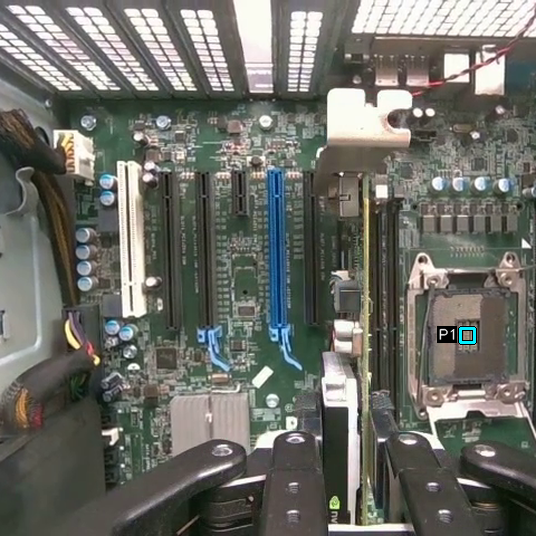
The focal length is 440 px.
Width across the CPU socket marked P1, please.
7.8 cm
